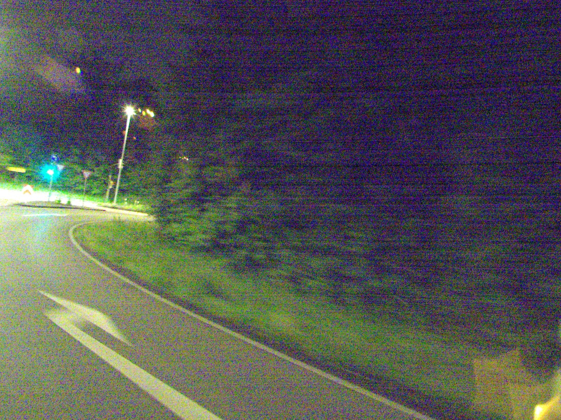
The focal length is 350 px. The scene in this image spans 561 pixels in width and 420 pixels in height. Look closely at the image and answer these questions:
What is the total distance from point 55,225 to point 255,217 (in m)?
10.9

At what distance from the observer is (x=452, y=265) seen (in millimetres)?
6824

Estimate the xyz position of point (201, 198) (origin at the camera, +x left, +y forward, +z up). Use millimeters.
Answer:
(3007, 13048, 393)

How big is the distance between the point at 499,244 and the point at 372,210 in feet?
9.99

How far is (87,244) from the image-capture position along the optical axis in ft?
36.1

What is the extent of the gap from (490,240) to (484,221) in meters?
0.44

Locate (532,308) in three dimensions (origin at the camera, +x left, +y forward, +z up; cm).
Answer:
(-412, 569, -155)

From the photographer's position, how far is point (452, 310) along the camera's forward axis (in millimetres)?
6301

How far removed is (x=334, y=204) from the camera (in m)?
9.21

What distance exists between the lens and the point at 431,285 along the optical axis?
7.23 m

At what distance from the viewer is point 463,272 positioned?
6.56 meters

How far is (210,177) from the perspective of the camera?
12.2m

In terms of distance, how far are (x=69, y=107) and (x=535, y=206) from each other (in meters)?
62.2

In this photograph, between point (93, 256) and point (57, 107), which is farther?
point (57, 107)

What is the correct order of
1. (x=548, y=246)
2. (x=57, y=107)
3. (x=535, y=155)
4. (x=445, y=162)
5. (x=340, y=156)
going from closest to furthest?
1. (x=548, y=246)
2. (x=535, y=155)
3. (x=445, y=162)
4. (x=340, y=156)
5. (x=57, y=107)

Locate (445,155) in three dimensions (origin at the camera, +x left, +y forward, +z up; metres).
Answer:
(-3.97, 8.42, 1.25)

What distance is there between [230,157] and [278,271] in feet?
17.8

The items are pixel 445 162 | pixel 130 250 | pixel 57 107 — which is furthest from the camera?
pixel 57 107

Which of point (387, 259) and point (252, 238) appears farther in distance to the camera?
point (252, 238)

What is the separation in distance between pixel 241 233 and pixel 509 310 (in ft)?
24.0

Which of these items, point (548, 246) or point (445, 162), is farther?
point (445, 162)

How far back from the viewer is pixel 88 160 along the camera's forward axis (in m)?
53.8

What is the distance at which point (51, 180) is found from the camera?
50.9m
